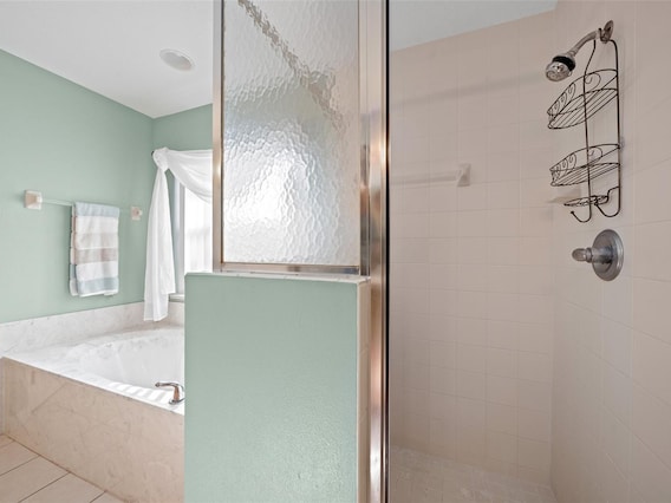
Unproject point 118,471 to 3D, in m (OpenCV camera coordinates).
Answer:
(-0.94, 0.96, 1.33)

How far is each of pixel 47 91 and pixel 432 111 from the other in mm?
2523

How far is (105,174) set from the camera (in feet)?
7.79

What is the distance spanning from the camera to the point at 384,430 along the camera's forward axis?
23.8 inches

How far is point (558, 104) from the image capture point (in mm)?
1285

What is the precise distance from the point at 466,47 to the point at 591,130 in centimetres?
86

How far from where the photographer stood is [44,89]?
204 centimetres

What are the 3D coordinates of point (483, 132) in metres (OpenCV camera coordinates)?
(0.79, -0.63, 1.52)

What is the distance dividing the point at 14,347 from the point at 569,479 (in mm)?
3091

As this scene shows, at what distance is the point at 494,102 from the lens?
59.0 inches

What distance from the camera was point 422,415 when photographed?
167 centimetres

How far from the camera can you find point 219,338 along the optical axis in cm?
73

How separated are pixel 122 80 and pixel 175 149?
21.9 inches

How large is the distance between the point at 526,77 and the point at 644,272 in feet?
3.81

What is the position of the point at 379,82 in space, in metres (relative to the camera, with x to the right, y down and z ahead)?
(0.09, -0.36, 0.61)

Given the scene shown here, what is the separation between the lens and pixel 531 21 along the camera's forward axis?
1.42 metres

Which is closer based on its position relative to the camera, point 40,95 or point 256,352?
point 256,352

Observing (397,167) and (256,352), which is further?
(397,167)

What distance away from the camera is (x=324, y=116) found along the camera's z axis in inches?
26.7

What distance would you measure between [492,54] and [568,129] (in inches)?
23.7

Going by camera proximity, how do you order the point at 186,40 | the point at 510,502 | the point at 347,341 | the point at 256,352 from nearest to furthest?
the point at 347,341 < the point at 256,352 < the point at 510,502 < the point at 186,40

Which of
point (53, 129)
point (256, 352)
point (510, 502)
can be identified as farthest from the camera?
point (53, 129)
